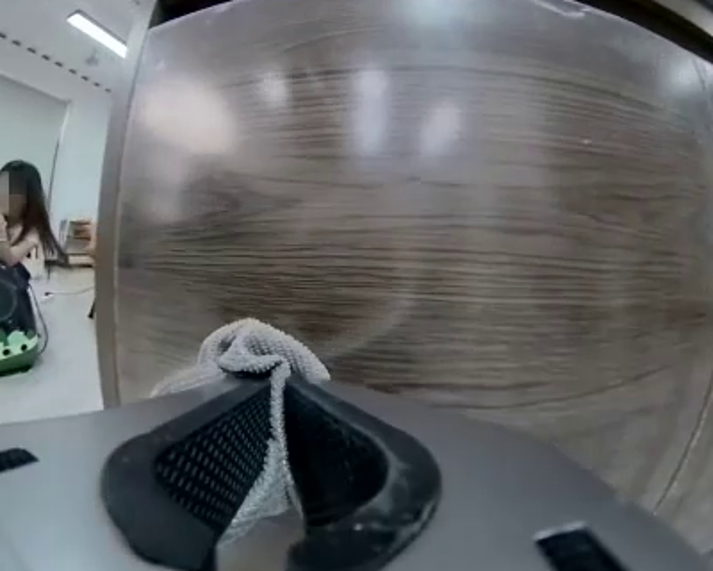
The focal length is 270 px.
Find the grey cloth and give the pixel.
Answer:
[252, 350]

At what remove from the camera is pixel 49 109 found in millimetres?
1615

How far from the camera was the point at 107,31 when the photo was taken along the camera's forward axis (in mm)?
1090

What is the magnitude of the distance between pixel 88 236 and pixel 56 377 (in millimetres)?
3462

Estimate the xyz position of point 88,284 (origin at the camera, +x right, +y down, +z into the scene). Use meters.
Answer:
(-2.504, 0.090, 1.769)

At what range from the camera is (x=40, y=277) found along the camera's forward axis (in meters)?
1.511

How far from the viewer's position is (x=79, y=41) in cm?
121.9

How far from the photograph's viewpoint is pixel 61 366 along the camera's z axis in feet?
2.094

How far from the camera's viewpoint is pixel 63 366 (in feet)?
2.118

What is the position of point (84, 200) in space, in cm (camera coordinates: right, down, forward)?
(-391.7, -114.6, 252.1)

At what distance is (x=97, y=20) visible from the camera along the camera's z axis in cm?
103.5

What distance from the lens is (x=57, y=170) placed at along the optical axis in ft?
6.599
